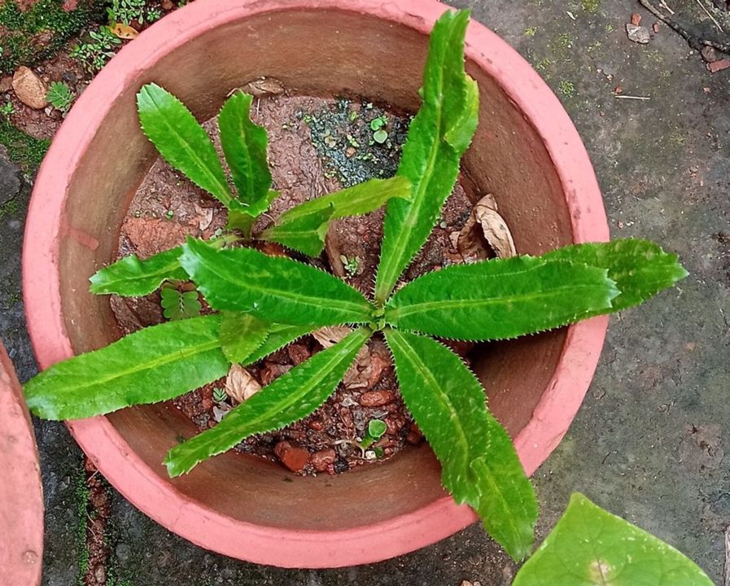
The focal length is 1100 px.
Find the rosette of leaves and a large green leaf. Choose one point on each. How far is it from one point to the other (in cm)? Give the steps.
Rosette of leaves: at (328, 299), depth ≈ 50.7 cm
Large green leaf: at (431, 150), depth ≈ 51.6 cm
Offset across the image ≈ 8.5 cm
Depth offset = 51.6 - 50.7 = 0.9 cm
Total distance = √(offset across the image² + depth offset²) = √(8.5² + 0.9²) = 8.5 cm
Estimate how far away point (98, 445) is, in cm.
50.7
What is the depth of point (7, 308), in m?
0.650
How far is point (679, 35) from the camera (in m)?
0.679
